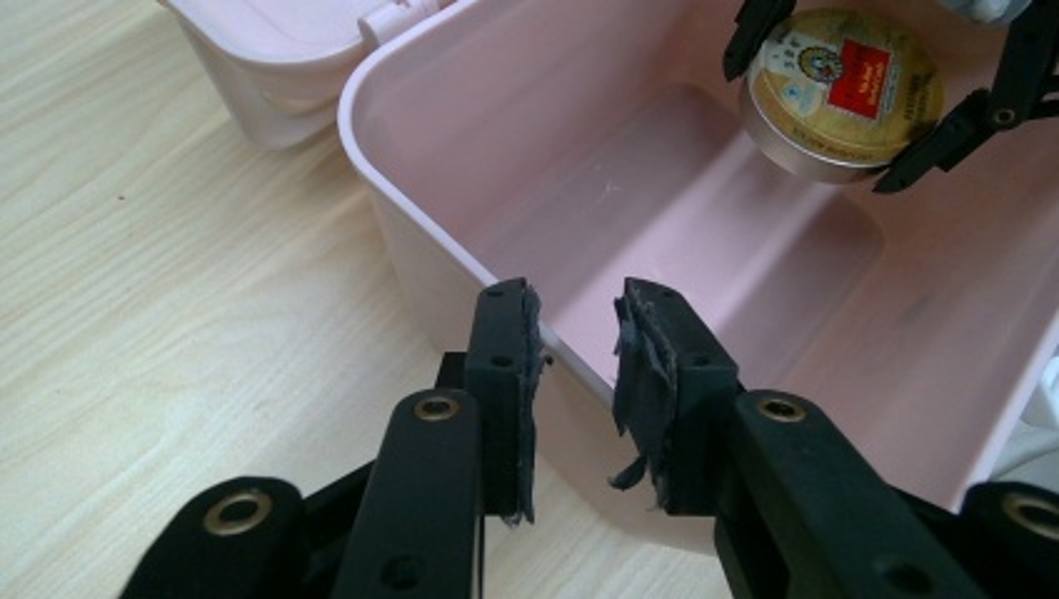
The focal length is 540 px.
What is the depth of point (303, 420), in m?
0.219
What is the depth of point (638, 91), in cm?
28.3
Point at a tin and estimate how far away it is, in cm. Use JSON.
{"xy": [845, 83], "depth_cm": 20.3}
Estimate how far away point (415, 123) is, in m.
0.172
